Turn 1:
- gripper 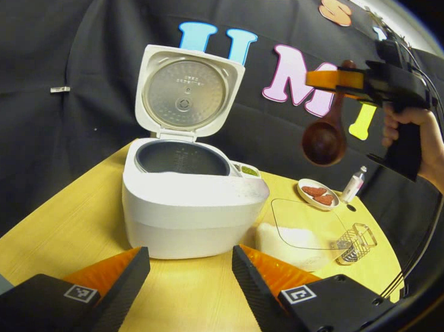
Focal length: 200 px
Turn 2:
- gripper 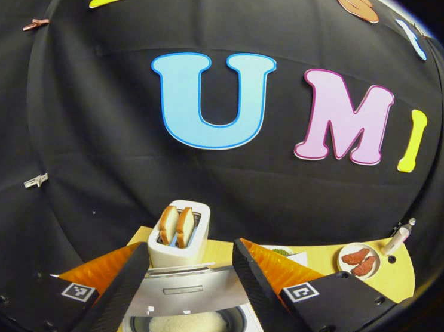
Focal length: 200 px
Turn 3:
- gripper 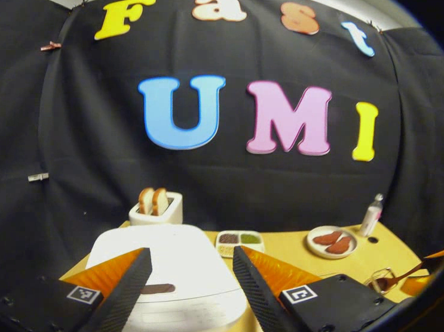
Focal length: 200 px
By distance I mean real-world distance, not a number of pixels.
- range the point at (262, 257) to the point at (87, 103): 32.0 inches
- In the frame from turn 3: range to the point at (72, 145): 24.2 inches
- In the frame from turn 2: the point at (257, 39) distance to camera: 15.5 inches
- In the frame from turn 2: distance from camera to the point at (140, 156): 21.0 inches
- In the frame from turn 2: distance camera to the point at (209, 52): 16.3 inches
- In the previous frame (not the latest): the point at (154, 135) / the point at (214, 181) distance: 9.1 inches
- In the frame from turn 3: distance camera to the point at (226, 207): 27.9 inches
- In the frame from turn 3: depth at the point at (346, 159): 26.1 inches
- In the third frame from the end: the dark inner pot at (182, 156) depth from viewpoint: 19.1 inches
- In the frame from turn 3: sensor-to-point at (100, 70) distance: 22.9 inches
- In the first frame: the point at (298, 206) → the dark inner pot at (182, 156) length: 15.4 inches
